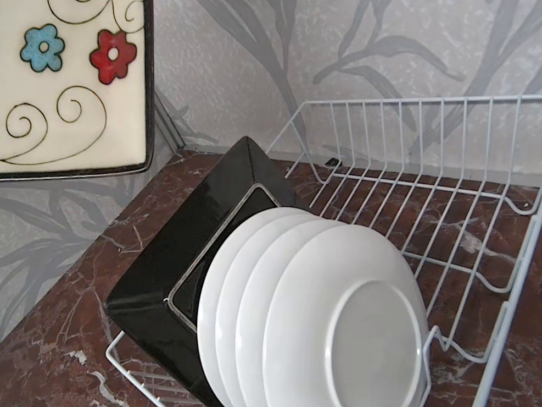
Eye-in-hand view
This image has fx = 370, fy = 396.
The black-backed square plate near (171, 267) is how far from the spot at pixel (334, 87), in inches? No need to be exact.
17 in

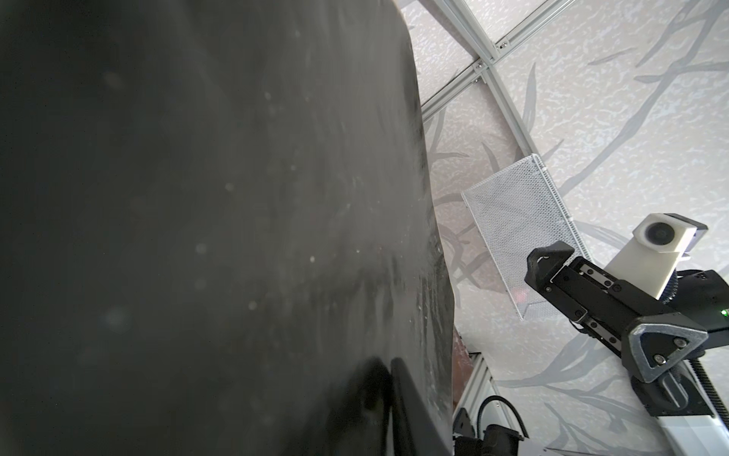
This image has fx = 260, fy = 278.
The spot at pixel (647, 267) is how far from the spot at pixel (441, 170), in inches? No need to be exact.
23 in

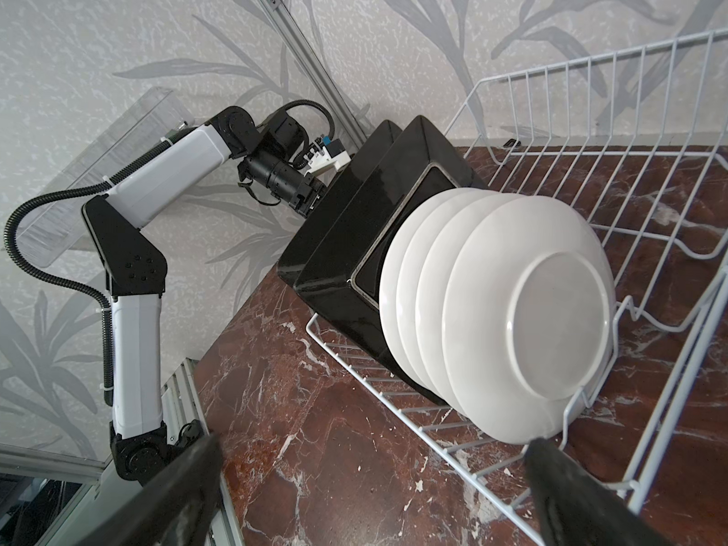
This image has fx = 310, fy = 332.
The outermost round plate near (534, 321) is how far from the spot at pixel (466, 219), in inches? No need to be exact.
4 in

